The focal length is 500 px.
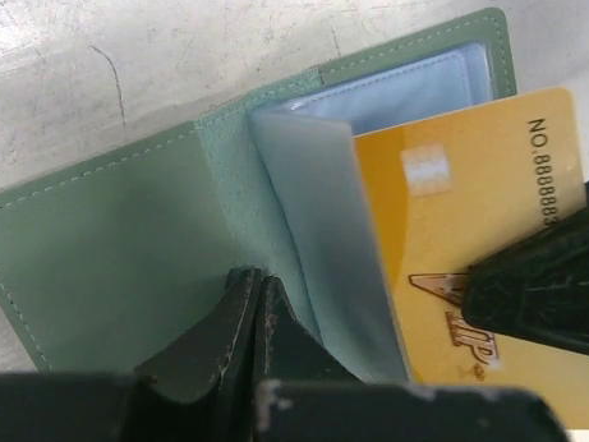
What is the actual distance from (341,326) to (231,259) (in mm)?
40

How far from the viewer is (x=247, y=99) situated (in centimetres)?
14.2

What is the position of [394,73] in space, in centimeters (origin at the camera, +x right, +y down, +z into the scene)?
(2.7, -4.0, 13.8)

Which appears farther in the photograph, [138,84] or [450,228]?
[138,84]

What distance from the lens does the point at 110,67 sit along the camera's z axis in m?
0.12

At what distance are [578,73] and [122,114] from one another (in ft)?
0.62

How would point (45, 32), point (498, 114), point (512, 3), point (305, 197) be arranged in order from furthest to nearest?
1. point (512, 3)
2. point (305, 197)
3. point (45, 32)
4. point (498, 114)

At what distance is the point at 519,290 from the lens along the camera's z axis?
0.10 m

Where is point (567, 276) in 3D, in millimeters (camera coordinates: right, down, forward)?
(52, 11, 97)

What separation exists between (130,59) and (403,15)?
0.297ft

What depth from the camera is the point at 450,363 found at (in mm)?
121

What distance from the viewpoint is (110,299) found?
0.428 feet

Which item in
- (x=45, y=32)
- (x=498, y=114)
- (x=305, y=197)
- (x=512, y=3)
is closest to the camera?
(x=498, y=114)

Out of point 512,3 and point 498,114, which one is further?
point 512,3

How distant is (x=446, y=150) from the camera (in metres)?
0.10

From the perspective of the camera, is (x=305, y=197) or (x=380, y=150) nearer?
(x=380, y=150)

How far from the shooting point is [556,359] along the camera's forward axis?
0.11m

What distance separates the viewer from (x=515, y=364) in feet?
0.38

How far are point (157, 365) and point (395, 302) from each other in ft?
0.20

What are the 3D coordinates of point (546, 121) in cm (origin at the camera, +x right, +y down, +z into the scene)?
(4.6, -1.8, 9.2)

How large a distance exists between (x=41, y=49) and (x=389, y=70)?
88mm

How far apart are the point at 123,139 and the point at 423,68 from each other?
0.08m

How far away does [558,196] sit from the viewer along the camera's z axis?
0.10 metres
